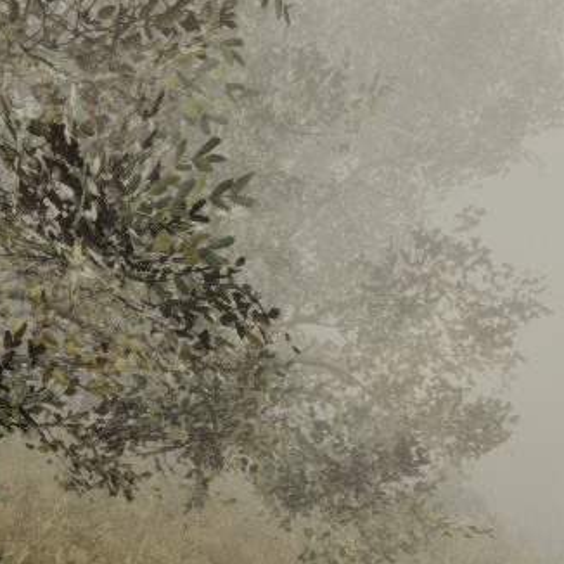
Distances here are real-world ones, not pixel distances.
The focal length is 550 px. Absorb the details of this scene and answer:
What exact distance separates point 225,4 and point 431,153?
11491 mm

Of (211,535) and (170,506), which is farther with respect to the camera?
(170,506)

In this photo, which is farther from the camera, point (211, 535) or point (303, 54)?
point (211, 535)

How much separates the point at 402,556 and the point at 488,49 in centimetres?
1448

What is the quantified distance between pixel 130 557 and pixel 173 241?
5.92 meters

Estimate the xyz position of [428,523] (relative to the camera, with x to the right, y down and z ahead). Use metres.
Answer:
(2.56, 4.37, 9.95)

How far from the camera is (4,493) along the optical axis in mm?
10195

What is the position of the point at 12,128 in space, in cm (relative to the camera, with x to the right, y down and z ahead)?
(-171, -95, 342)

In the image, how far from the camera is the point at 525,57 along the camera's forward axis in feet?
43.9

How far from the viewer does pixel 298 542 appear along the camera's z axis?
10255 millimetres

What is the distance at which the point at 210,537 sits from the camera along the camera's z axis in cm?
1243

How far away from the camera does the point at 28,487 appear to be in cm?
1095

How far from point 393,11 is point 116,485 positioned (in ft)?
38.3

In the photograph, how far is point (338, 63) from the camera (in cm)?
1521

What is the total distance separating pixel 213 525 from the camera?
14.0m

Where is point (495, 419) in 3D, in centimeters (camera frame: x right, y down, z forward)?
(436, 294, 1203)

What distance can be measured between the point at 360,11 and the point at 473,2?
2643 mm

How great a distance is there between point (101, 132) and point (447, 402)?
410 inches

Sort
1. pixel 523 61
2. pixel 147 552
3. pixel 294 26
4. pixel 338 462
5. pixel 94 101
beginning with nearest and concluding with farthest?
pixel 94 101, pixel 147 552, pixel 338 462, pixel 294 26, pixel 523 61

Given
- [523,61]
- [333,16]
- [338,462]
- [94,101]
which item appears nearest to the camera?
[94,101]

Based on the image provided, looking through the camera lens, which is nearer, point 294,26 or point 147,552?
point 147,552

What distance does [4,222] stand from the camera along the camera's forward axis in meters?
3.84

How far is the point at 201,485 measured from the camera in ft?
29.4
